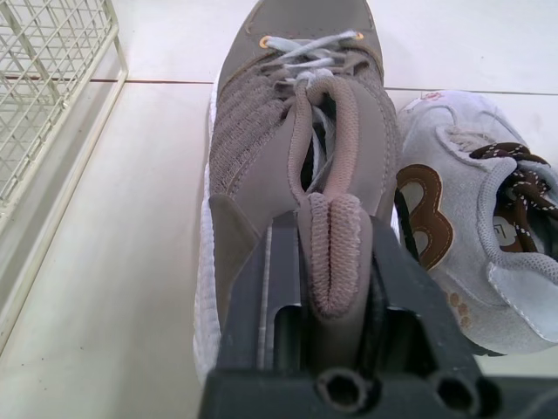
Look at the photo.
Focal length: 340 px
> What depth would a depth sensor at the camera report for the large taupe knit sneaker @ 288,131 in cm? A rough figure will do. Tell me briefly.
It's roughly 11 cm from the lens.
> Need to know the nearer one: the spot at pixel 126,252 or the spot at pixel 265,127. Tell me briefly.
The spot at pixel 265,127, it seems.
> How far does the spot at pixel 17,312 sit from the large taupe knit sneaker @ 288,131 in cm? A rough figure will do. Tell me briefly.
Best guess: 14 cm.
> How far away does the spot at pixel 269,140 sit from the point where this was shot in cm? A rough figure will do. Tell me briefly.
The spot at pixel 269,140 sits about 11 cm away.
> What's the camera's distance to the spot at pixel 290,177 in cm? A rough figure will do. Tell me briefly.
Approximately 10 cm.
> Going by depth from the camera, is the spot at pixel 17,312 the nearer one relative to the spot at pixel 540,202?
No.
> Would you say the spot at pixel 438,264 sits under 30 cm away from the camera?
Yes.
